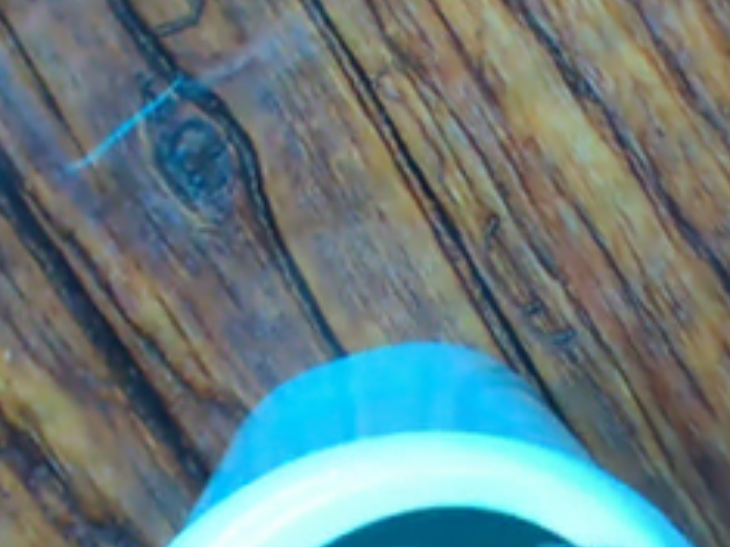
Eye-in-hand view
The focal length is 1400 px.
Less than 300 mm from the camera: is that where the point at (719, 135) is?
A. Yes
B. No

B

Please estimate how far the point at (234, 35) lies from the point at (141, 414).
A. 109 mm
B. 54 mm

A

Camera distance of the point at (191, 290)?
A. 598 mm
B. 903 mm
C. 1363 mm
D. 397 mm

D

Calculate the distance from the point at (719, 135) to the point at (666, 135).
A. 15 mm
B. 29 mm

A

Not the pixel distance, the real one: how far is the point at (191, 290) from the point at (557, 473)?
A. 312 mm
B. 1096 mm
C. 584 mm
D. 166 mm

D

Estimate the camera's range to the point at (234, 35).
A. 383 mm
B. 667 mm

A

